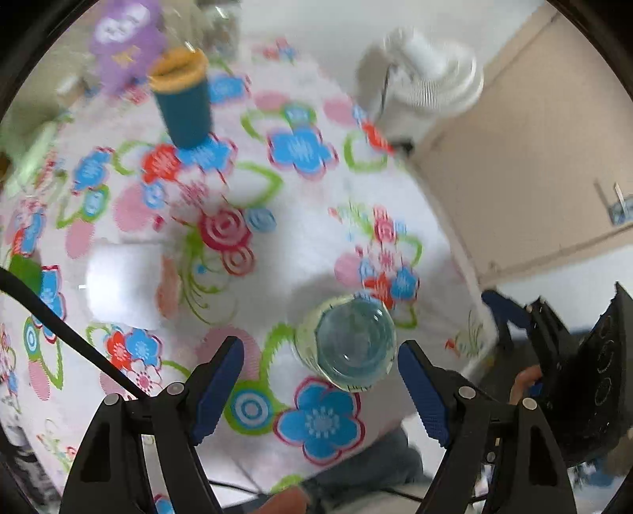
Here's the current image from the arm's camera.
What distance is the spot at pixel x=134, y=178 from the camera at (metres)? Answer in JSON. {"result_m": 0.203}
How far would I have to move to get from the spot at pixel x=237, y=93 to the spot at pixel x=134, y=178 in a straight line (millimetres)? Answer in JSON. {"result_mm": 182}
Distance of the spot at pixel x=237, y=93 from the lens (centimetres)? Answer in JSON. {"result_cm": 25.6}
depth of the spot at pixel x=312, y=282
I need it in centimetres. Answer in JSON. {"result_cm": 22.5}
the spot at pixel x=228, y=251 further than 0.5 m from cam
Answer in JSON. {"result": false}
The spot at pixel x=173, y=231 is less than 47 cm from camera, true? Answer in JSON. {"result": true}
